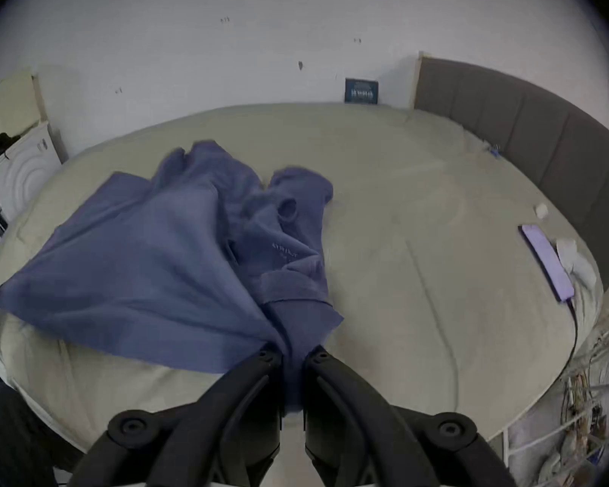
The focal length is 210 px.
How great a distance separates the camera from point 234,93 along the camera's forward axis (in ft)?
2.801

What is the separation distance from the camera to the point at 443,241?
22.9 cm

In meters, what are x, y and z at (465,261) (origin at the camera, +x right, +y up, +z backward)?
(0.192, -0.020, -0.209)

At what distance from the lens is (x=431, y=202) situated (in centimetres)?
28.0

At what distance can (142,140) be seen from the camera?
58.5cm

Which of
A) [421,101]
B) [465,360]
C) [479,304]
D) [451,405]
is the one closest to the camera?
[451,405]

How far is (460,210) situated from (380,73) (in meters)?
1.011

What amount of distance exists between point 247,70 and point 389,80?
28.44 inches

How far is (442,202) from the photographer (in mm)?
282

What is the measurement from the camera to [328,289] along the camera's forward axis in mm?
190

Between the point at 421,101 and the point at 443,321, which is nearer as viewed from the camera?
the point at 443,321

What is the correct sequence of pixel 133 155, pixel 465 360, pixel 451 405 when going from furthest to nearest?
1. pixel 133 155
2. pixel 465 360
3. pixel 451 405

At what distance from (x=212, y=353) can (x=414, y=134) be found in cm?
64.4

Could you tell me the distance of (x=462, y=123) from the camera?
573 millimetres

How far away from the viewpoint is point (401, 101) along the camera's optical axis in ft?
3.092

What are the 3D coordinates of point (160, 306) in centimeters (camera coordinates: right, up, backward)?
(-12.1, -5.3, -15.0)

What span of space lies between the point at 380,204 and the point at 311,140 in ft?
0.800

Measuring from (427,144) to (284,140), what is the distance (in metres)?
0.349

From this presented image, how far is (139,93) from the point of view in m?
0.719

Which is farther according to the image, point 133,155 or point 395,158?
point 133,155

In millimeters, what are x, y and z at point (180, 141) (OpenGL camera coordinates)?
(-342, 287, -489)

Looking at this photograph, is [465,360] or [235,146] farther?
[235,146]

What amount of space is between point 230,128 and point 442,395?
0.693 m
